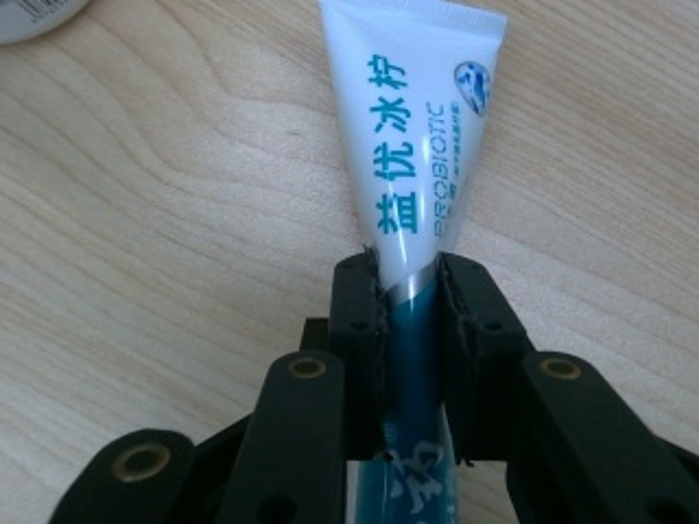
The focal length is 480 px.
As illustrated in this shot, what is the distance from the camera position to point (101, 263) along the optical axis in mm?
125

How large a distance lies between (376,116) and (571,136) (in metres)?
0.064

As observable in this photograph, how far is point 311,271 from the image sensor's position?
0.124 m

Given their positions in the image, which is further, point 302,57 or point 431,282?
point 302,57

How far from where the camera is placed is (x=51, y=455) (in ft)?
0.401

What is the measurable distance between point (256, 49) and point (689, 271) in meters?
0.129

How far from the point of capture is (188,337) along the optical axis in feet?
0.405

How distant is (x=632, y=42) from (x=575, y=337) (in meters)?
0.082

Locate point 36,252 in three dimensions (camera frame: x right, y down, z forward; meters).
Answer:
(-0.081, -0.003, 0.125)

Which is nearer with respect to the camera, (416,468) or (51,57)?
(416,468)

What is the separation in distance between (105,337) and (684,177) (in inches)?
6.21

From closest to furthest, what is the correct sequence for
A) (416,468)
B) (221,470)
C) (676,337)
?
(221,470) → (416,468) → (676,337)

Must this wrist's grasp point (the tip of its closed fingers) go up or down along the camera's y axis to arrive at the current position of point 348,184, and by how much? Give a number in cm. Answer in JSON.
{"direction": "up", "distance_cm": 2.7}

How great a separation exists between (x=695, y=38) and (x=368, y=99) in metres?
0.101

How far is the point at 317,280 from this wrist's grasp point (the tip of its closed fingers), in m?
0.024

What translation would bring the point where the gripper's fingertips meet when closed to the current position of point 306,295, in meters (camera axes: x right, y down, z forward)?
(-0.024, 0.002, 0.012)

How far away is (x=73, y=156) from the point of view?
0.416 ft

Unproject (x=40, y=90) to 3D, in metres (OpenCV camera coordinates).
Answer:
(-0.082, -0.045, 0.128)

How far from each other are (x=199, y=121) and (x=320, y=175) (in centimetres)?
3.5

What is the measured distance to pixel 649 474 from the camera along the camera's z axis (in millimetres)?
49

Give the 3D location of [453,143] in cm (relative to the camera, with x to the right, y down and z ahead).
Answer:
(2.0, -2.3, 9.2)

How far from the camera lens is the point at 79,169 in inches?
4.98

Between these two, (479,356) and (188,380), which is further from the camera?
(188,380)

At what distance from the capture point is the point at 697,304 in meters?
0.121

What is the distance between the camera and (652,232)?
122 millimetres

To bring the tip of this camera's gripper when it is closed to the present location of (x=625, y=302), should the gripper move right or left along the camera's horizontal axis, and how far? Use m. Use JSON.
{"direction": "right", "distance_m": 0.060}

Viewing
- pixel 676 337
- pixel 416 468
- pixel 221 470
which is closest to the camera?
pixel 221 470
